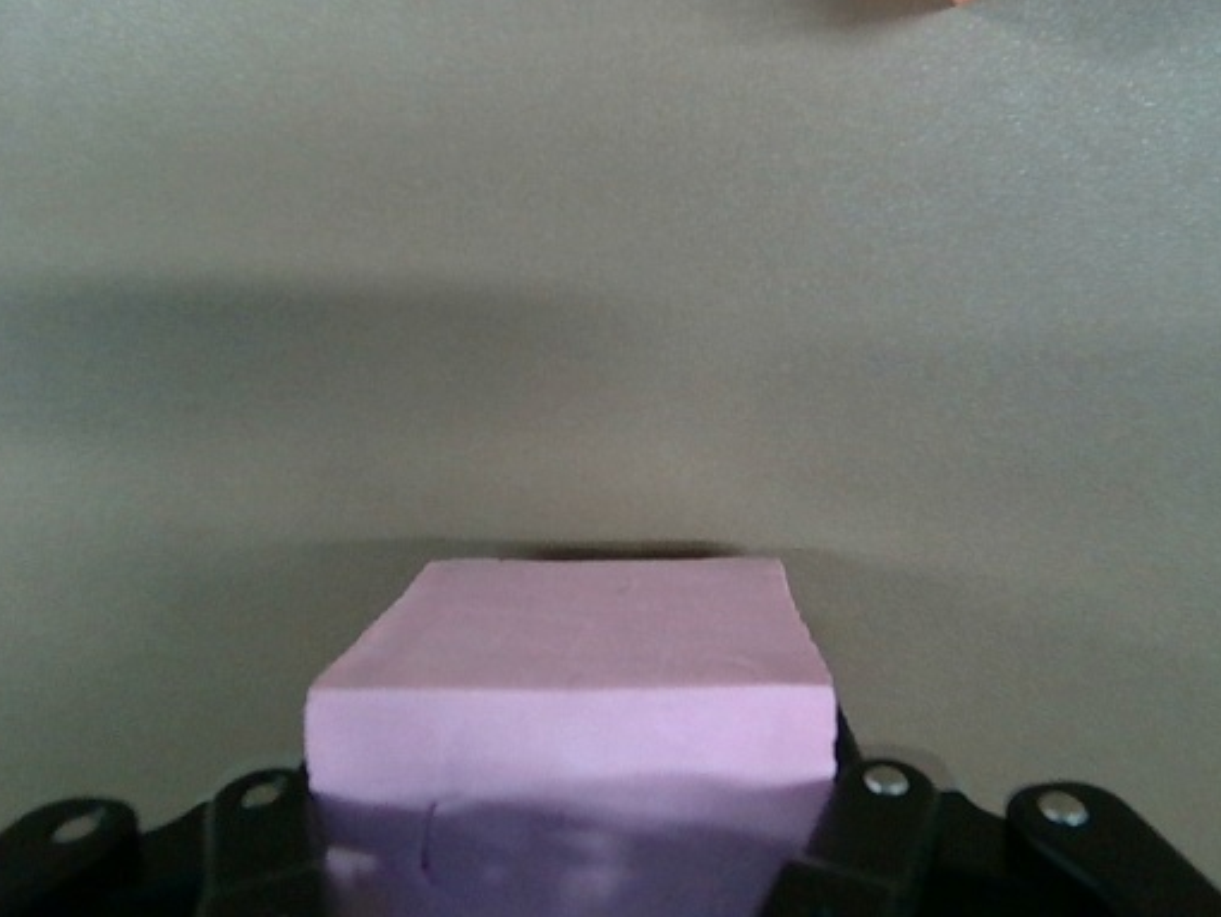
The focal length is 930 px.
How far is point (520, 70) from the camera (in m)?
0.172
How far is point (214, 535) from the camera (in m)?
0.187
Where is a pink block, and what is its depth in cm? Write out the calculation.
Location: (551, 738)
Edge pixels: (307, 737), (834, 737)
Apparent span = 834 - 307 = 527 px
Actual span: about 6.3 cm
Distance from the camera = focal length * actual span / apparent span = 930 * 6.3 / 527 = 11.1 cm
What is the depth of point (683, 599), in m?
0.144
